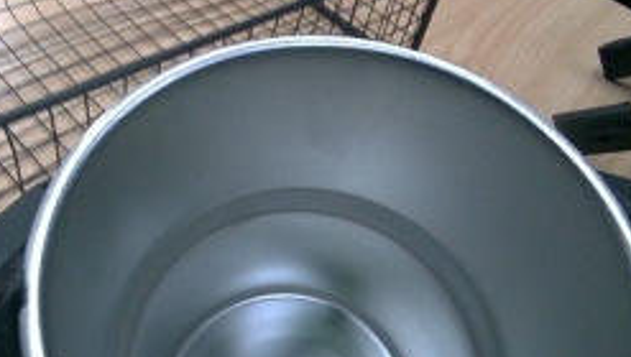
Input: From where this photo was taken, how far away is the steel cup at 341,284? Report lengths in cm. Tell me briefly.
Output: Approximately 11.4 centimetres.
Input: The spot at 80,44 is how far from the camera? Report lengths in cm. Tell me briefly.
Output: Depth: 30.3 centimetres.
Input: If you measured from the camera, would the spot at 387,312 or the spot at 60,128 be closer? Tell me briefly.
Output: the spot at 387,312
Input: Is the spot at 583,36 farther from the camera than the spot at 614,164, or is it the other way around? Answer in a sentence.
Output: The farther one is the spot at 583,36.
Input: distance camera the spot at 527,8
Report lengths in cm. Tell me briefly.
Output: 41.5 centimetres from the camera.
Input: Could you work out the distance between the steel cup at 341,284 and the spot at 614,164? Report lengths in cm. Tell me briefly.
Output: Approximately 26.4 centimetres.
Input: Give the 3D distance separating the spot at 62,118 and the spot at 527,8. Report lengths in cm. Tell me briefly.
Output: Estimated: 32.9 centimetres.
